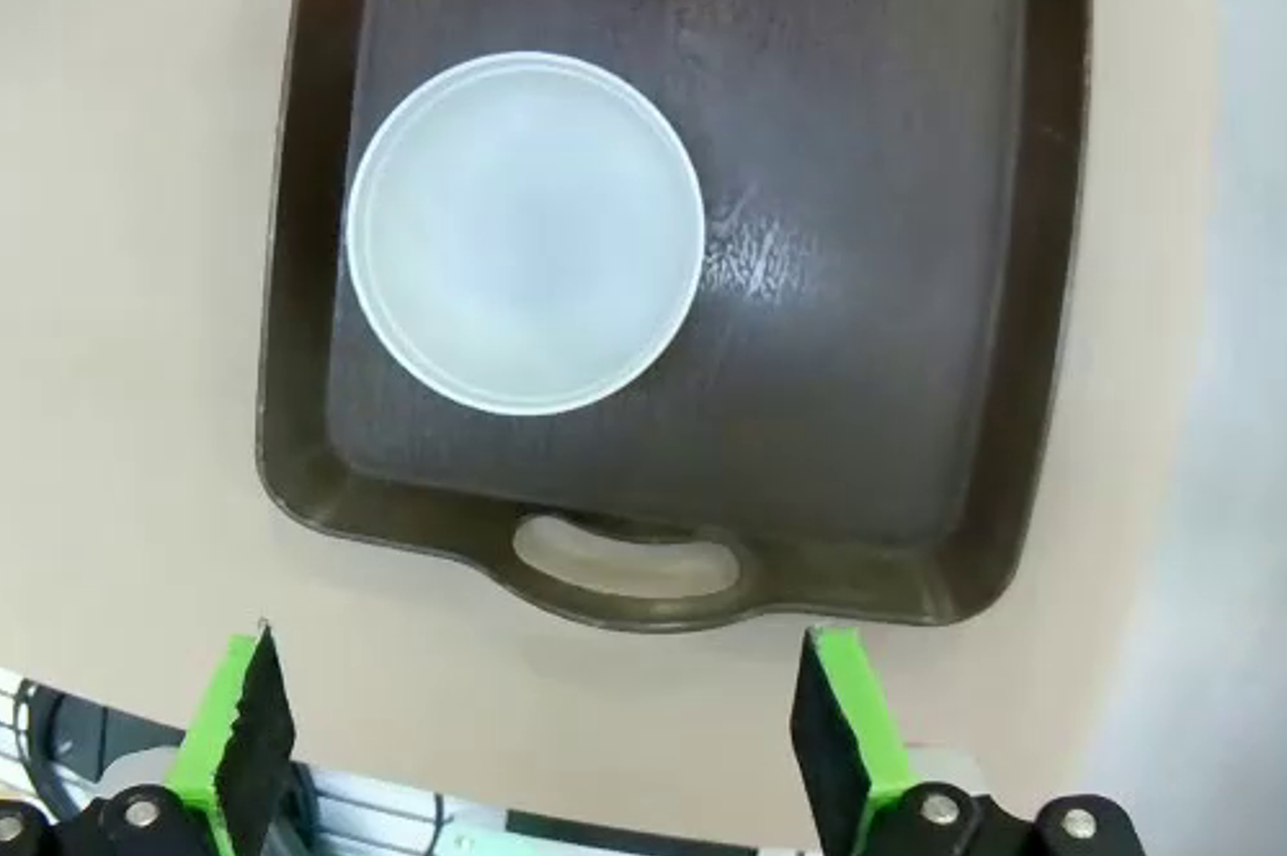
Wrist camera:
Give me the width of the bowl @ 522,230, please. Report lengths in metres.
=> Something like 0.124 m.
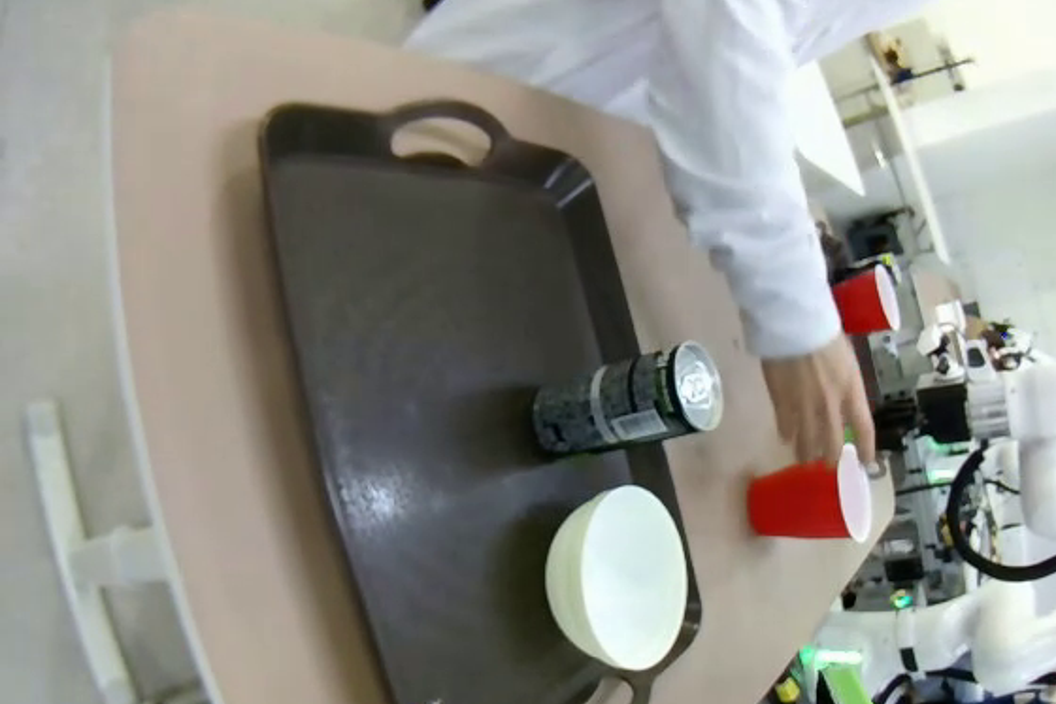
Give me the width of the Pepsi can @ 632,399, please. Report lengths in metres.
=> Something like 0.047 m.
